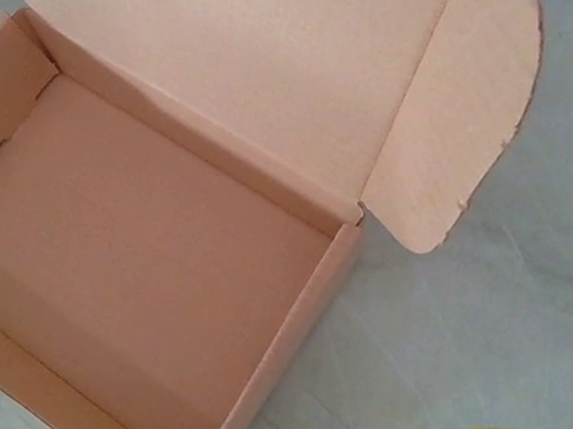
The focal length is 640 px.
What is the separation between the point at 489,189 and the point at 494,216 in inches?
0.41

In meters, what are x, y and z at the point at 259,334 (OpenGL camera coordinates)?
(-0.010, -0.043, -0.228)

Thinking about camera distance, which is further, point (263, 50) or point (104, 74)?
point (104, 74)

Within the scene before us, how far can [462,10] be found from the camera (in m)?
0.131

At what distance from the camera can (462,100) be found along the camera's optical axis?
0.456 ft

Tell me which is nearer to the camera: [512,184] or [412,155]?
[412,155]

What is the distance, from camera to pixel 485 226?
23.3 cm

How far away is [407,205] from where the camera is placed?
17.0cm

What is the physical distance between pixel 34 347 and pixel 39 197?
0.059 meters

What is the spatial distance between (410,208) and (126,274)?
118 mm

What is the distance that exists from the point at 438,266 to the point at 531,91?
0.116 meters

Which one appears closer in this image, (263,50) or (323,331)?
(263,50)

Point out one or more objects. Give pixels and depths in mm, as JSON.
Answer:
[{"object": "box", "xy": [118, 265], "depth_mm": 239}]

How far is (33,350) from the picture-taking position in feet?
0.764

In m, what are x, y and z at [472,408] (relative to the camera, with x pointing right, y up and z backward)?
(0.063, -0.066, -0.218)

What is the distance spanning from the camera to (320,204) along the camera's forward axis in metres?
0.216

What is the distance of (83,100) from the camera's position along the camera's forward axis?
256 millimetres

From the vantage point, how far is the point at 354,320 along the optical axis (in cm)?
22.9
